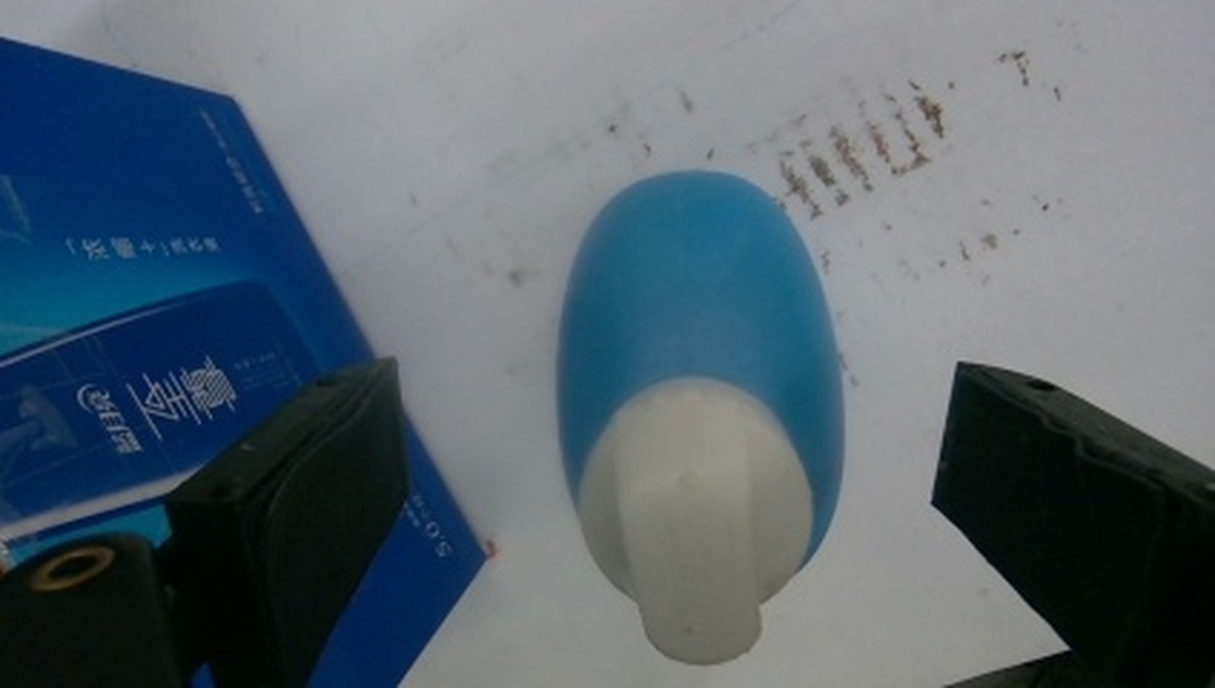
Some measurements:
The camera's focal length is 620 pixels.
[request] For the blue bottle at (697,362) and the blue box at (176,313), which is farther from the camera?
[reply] the blue box
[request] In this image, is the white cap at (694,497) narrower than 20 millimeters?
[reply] no
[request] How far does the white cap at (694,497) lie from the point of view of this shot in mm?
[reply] approximately 79 millimeters
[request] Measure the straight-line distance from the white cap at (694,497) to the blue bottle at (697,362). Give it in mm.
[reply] approximately 25 millimeters
